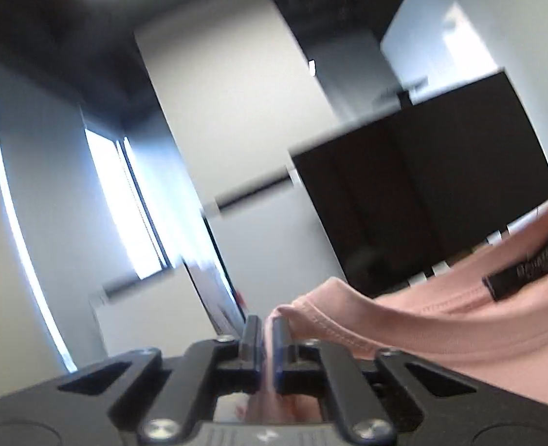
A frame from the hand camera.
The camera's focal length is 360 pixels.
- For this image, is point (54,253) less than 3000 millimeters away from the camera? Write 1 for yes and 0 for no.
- 1
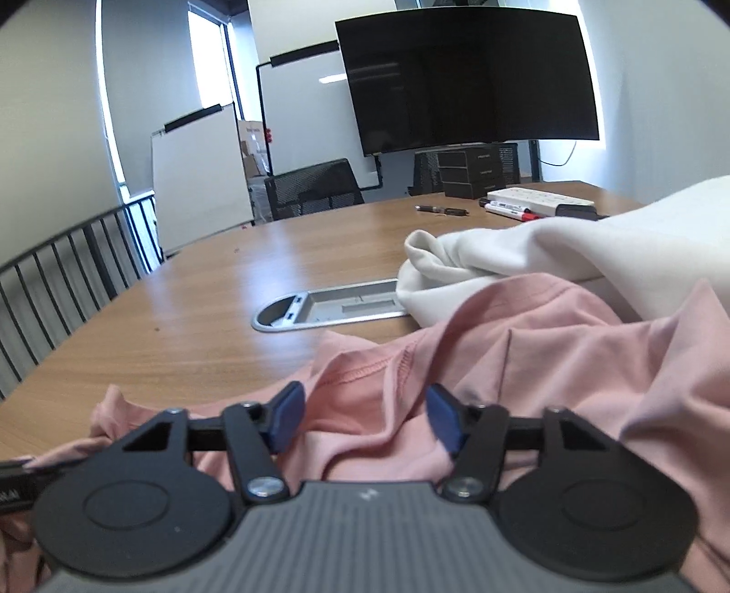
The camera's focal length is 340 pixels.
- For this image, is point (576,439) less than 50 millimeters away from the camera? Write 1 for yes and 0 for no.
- 0
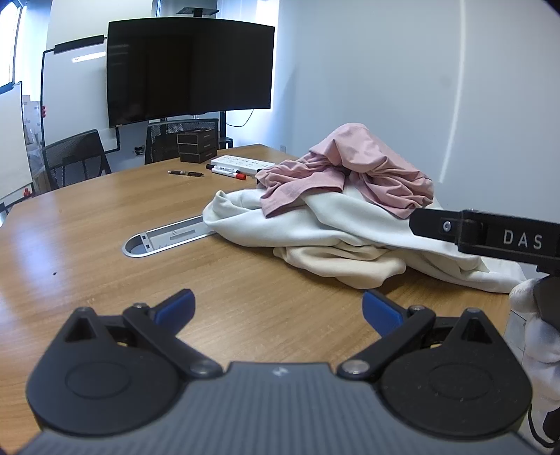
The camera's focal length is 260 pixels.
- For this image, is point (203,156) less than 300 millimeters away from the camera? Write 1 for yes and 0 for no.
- 0
